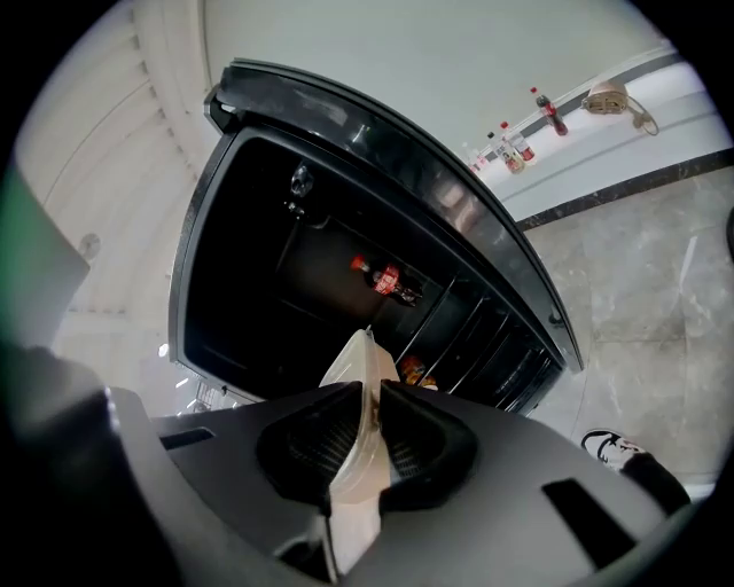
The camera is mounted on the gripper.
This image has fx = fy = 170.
Estimate the true distance between the red-labelled cola bottle at (x=389, y=279) and the point at (x=383, y=162). I need it in cm.
~23.5 centimeters
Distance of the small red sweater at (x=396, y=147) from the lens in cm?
No small red sweater in view, so I can't say.
